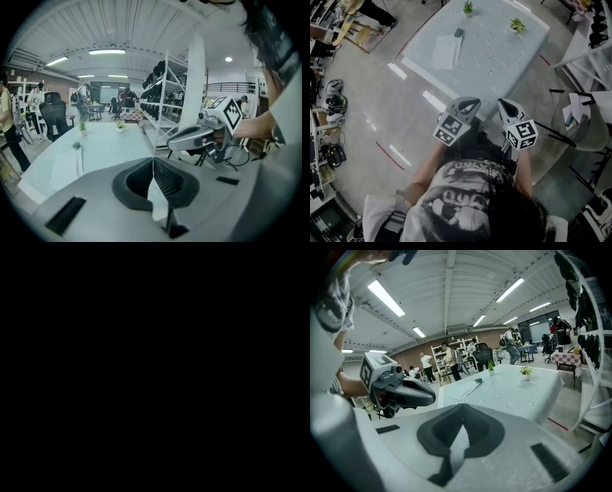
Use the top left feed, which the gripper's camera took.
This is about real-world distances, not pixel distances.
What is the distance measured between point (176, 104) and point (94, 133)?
1.465m

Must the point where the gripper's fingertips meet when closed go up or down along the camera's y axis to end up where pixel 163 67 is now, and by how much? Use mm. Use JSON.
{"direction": "up", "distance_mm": 990}

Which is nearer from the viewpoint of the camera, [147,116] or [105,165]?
[105,165]

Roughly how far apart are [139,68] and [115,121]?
3.204m

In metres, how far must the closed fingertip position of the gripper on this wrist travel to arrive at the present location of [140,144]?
0.344

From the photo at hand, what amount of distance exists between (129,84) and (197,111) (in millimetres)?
4834

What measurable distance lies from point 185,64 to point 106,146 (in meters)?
1.783

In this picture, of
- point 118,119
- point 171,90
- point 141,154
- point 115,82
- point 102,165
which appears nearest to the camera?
point 102,165

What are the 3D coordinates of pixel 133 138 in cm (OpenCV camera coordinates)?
(-13.1, 11.9, 49.3)

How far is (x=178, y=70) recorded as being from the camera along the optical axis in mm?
1363

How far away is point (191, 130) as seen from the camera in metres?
0.185

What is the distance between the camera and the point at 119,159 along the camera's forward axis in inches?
11.40

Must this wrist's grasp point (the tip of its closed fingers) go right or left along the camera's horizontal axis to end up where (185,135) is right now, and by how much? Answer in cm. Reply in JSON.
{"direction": "right", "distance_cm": 7.4}

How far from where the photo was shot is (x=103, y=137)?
1.426 feet

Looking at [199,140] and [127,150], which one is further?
[127,150]

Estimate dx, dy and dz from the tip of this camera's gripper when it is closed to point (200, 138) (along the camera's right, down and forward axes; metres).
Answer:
(0.097, -0.018, 0.023)

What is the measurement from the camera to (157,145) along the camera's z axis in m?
1.450

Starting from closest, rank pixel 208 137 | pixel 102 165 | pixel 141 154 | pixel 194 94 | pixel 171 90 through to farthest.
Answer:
1. pixel 208 137
2. pixel 102 165
3. pixel 141 154
4. pixel 194 94
5. pixel 171 90

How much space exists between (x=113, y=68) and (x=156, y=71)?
3693 mm

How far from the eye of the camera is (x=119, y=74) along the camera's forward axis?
3.919m

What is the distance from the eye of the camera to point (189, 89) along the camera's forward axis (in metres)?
1.153

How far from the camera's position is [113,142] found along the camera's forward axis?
1.353 feet

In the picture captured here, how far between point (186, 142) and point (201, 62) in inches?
63.98

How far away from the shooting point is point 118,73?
12.653 ft

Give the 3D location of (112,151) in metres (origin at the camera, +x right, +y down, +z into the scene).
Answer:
(-0.205, 0.154, 0.331)

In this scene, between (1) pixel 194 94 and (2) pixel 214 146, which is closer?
(2) pixel 214 146

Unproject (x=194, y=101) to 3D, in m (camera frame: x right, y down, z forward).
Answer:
(0.753, -0.367, 1.125)
